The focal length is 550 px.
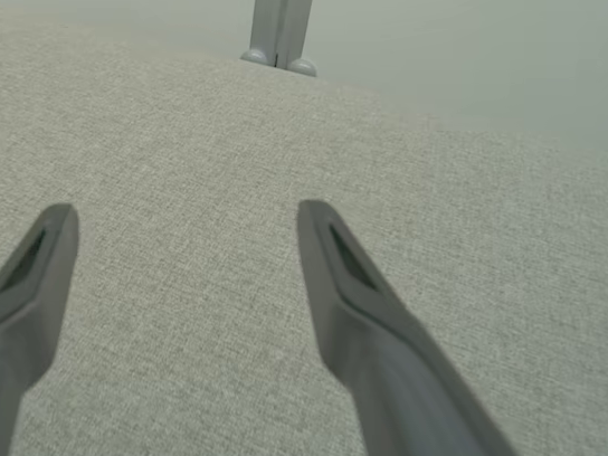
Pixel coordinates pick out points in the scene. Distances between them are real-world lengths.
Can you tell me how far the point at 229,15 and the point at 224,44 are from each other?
0.042 meters

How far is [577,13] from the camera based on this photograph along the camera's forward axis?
65.3 cm

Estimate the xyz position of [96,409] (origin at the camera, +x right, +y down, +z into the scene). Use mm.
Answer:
(-68, 62, 181)

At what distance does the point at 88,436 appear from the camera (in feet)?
0.573

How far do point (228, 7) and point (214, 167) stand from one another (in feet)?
1.701

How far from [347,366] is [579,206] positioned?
0.917 feet

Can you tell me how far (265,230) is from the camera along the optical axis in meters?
0.259

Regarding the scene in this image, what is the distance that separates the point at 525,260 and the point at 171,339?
6.55 inches

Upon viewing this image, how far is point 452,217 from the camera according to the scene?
29.6cm

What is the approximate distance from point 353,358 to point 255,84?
332mm

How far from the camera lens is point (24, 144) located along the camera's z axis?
0.275m

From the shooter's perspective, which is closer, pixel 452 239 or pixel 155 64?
pixel 452 239

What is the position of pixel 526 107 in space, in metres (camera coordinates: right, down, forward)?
(0.261, -0.145, 0.729)

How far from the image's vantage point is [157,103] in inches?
13.06

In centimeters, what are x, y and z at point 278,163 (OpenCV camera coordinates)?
(-1.3, -3.4, 30.3)

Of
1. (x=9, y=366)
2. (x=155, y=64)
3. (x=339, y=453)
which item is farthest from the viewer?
(x=155, y=64)

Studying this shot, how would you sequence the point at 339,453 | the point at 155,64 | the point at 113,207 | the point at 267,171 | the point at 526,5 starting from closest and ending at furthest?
1. the point at 339,453
2. the point at 113,207
3. the point at 267,171
4. the point at 155,64
5. the point at 526,5

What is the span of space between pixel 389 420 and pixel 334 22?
69.9 centimetres

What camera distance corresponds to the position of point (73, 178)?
0.262 meters

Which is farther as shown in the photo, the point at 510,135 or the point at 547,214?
the point at 510,135

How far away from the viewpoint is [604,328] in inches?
10.21

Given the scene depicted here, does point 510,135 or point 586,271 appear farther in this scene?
point 510,135

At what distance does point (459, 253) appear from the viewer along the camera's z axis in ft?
0.905
